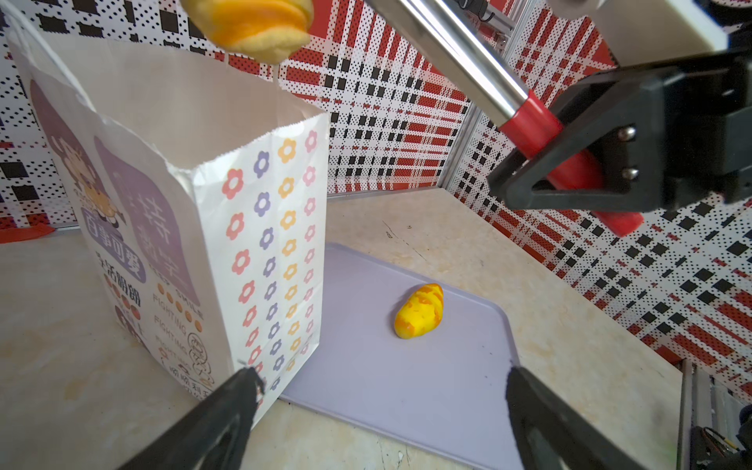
Operator: What's the remaining forward stroke to the yellow loaf at (421, 312)?
Robot: 0.252 m
Operator: How far must the jaws travel forward to reach the level of the bag at (181, 177)?
Robot: 0.041 m
Operator: To get my fingers lined up with the bag at (181, 177), which way and how far do I move sideways?
Robot: left: 0.077 m
Operator: Does the yellow loaf at (421, 312) appear on the left or right relative to the tool tip?
Robot: right
